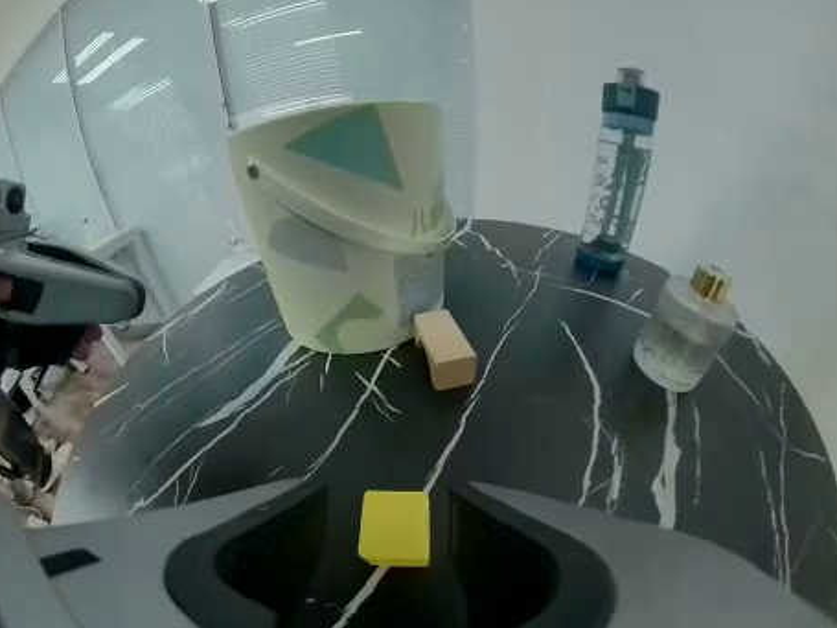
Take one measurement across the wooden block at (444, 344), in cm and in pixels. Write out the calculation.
Physical span: about 6.8 cm
Endpoints: (431, 309), (460, 387)
Apparent span = sqrt((460 - 431)^2 + (387 - 309)^2) = 83 px
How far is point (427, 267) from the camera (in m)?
0.22
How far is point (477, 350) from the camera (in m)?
0.23
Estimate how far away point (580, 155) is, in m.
0.72
